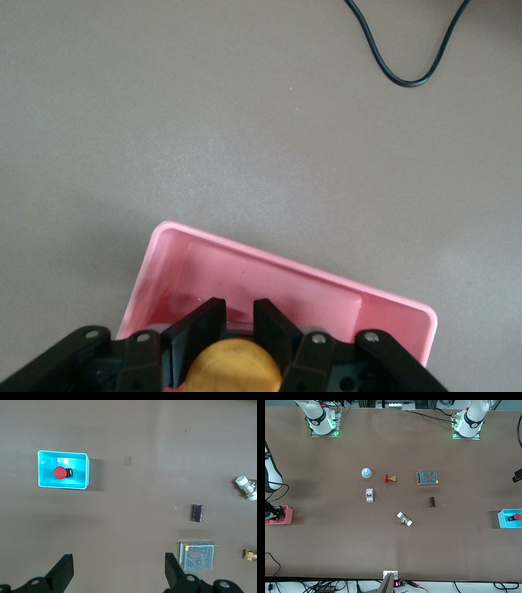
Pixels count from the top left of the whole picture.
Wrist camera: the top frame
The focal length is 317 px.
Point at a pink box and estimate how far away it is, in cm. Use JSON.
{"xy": [269, 278], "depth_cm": 21.6}
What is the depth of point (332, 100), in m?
0.235
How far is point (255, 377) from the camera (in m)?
0.115
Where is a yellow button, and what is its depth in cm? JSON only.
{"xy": [234, 368], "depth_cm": 11.7}
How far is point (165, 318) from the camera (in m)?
0.205
